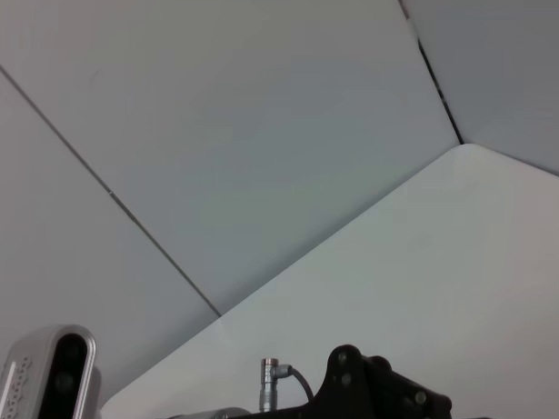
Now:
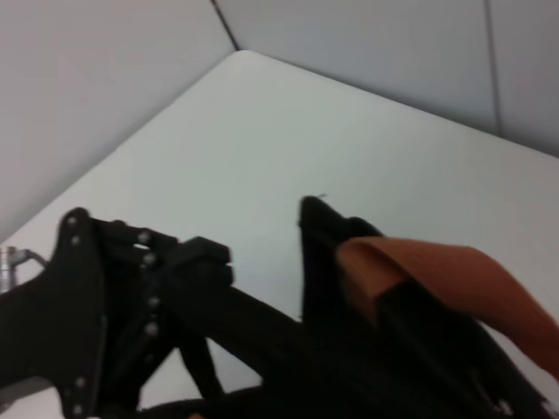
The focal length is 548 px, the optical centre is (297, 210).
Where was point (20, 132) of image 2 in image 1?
[255, 212]
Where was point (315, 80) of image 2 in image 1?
[553, 182]
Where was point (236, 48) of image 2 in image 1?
[461, 142]
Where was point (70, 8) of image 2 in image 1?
[312, 105]
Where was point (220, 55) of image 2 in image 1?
[444, 148]
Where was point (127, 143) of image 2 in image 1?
[345, 227]
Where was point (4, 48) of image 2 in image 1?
[253, 139]
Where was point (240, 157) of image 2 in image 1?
[461, 258]
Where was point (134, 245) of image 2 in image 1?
[406, 399]
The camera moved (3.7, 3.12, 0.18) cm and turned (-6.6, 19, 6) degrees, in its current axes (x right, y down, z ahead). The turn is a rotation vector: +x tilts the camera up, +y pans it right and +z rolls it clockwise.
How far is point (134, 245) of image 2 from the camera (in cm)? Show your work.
In image 1: (406, 399)
Lens distortion: small
Without the rotation = (406, 399) rotated by (6.6, -19, -6) degrees = (237, 326)
Disparity in x = 237 − 134 = 103 px
Pixels from centre = 237 − 297 = -60 px
Depth = (focal length × move right − pixels from centre × move ahead) ÷ disparity = (548 × 3.7 − (-60) × 0.18) ÷ 103 = (2027.6 − (-10.8)) ÷ 103 = 2038.4 ÷ 103 = 19.8 cm
